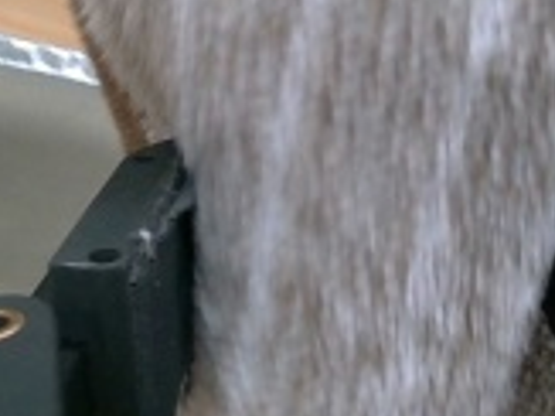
Q: distance between the beige cloth at (396, 104) and the point at (359, 189)? Use m. Number only.

0.010

Could you estimate how far the point at (369, 366) is from the camera? Use m. Number only.

0.086

How far does the camera sit from the beige cloth at (396, 104)? Use m. Number only.

0.082

Find out if the point at (454, 301) is farther than 0.1 m from the camera
Reply YES or NO.

NO

Report the depth value at the point at (359, 189). Use m. Number only.

0.084

